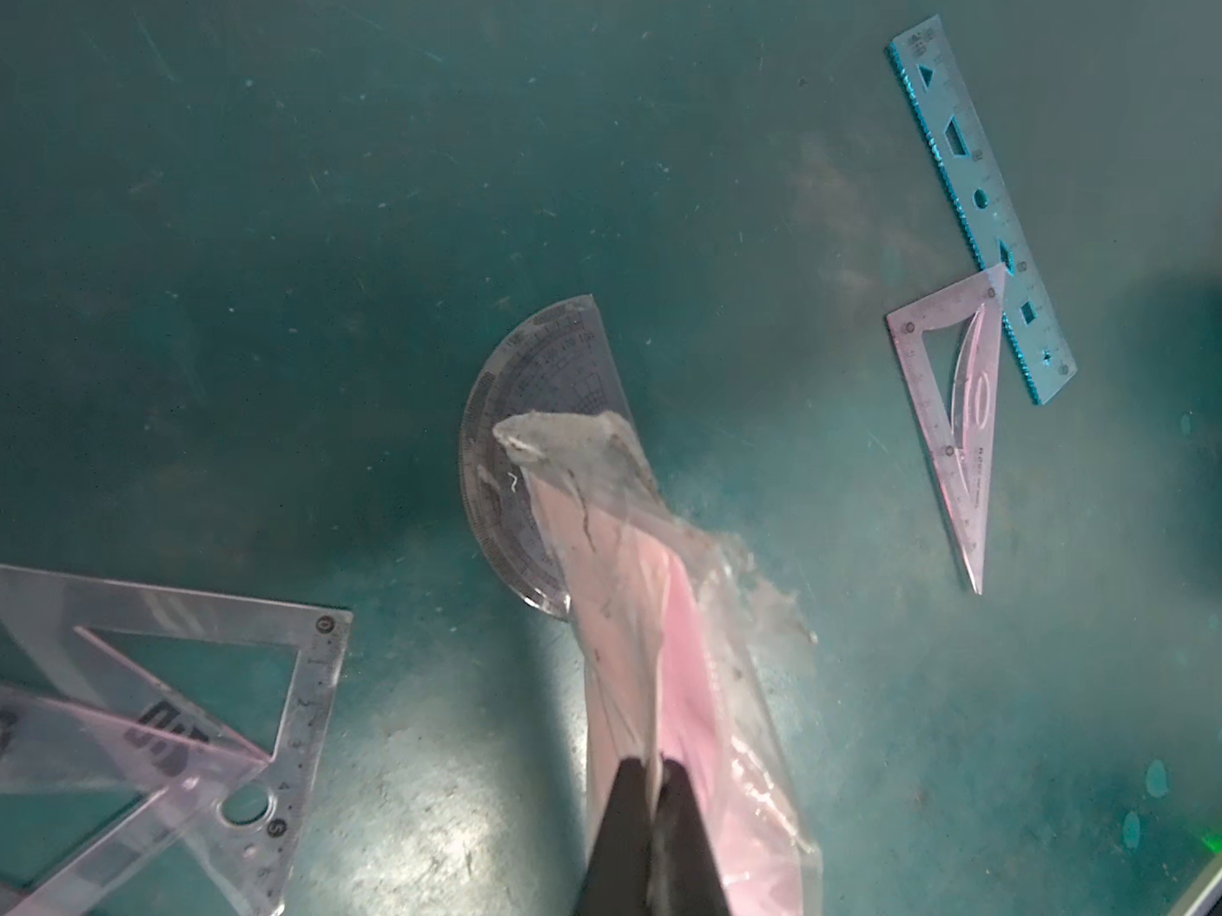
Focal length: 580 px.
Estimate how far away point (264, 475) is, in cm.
14.7
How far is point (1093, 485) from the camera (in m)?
0.275
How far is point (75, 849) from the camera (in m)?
0.132
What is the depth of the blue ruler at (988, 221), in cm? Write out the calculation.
Real size ≈ 15.7 cm
Edges: (911, 29), (1057, 391)
Size in the image = √((1057 - 911)² + (391 - 29)²) = 390 px
Distance = focal length · real size / size in the image = 580 · 15.7 / 390 = 23.3 cm
